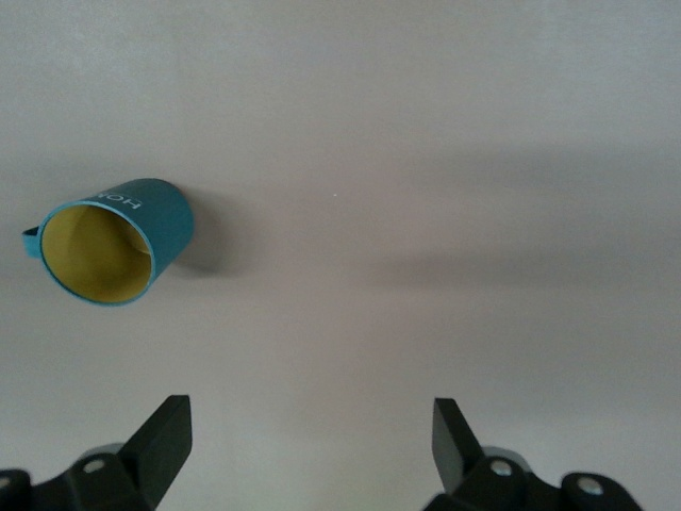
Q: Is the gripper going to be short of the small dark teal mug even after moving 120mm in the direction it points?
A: Yes
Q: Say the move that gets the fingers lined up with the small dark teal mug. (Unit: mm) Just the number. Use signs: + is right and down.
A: [-201, -47]
